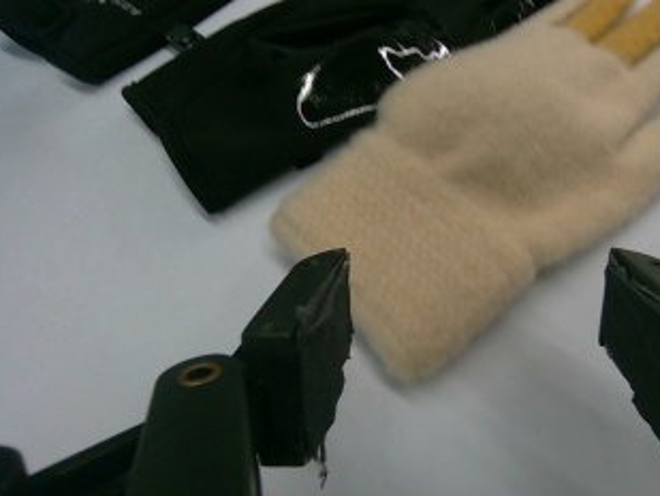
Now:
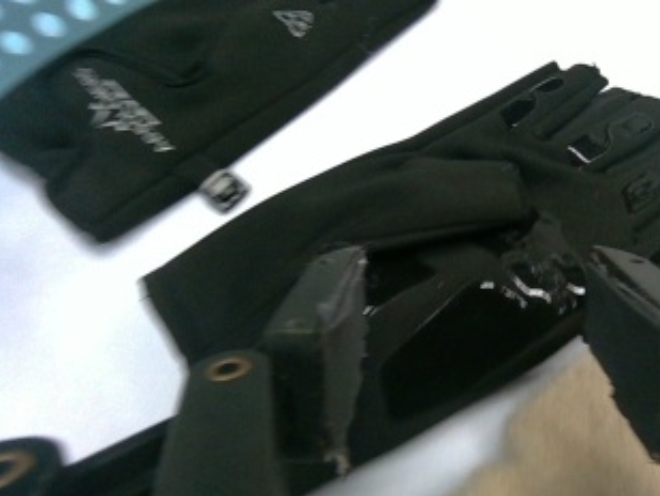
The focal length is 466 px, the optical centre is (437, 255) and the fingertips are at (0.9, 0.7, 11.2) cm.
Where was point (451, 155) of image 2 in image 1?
out of view
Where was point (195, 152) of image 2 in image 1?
[163, 15]
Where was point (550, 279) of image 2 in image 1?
[422, 39]
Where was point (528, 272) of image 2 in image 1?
[406, 38]
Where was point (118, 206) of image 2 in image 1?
[104, 50]
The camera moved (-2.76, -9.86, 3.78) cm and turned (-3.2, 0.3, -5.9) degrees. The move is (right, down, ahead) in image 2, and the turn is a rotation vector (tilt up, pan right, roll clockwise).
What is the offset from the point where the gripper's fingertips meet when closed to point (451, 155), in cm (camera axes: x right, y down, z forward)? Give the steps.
In image 1: out of view, so can't triangulate
Depth by eye ≈ 15.7 cm
Right of the camera = (x - centre x) · depth / focal length = (451 - 437) · 15.7 / 466 = 0.5 cm
Down from the camera = (y - centre y) · depth / focal length = (155 - 255) · 15.7 / 466 = -3.4 cm
Offset = (right, down, depth) - fingertips = (0.5, -3.4, 15.7) - (0.9, 0.7, 11.2) = (-0.4, -4.1, 4.5) cm
Between the fingers? no
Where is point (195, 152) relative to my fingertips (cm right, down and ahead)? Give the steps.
In image 1: (163, 15)
Lens distortion: small
Without the rotation = (163, 15) rotated by (3.2, -0.3, 5.9) degrees = (179, -48)
Disparity in y = -48 - 152 = -200 px
Pixels from centre = -48 - 255 = -303 px
Depth = (focal length · move down - pixels from centre · move ahead) / disparity = (466 · (-9.86) - (-303) · 3.78) / (-200) = (-4594.76 - (-1145.34)) / (-200) = -3449.42 / (-200) = 17.2 cm
Right of the camera = (x - centre x) · depth / focal length = (195 - 437) · 17.2 / 466 = -8.9 cm
Down from the camera = (y - centre y) · depth / focal length = (152 - 255) · 17.2 / 466 = -3.8 cm
Offset = (right, down, depth) - fingertips = (-8.9, -3.8, 17.2) - (0.9, 0.7, 11.2) = (-9.8, -4.5, 6.0) cm
Between the fingers? no
